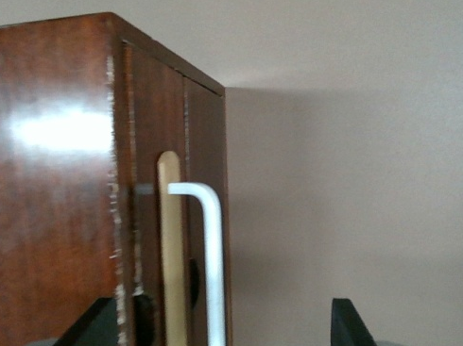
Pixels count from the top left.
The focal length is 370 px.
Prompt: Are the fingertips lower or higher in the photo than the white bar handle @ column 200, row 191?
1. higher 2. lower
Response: 2

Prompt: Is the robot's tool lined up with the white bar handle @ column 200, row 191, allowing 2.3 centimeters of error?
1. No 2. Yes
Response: 1

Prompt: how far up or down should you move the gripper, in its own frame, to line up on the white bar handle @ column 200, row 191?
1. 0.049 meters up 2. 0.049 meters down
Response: 1

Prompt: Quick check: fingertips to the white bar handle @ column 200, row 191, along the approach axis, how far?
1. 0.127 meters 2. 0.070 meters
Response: 2

